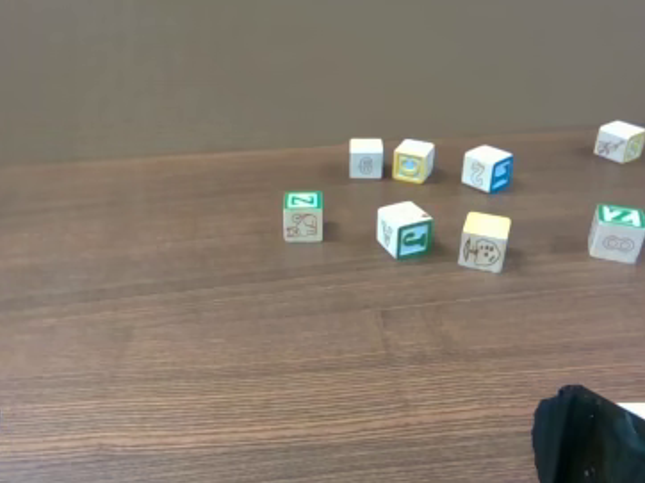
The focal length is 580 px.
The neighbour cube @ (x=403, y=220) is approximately 4 cm in width.
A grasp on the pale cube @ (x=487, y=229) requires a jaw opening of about 3 cm.
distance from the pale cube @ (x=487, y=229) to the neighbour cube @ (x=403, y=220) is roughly 6 cm
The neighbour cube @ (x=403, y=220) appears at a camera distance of 43 cm.
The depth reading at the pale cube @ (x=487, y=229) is 41 cm.
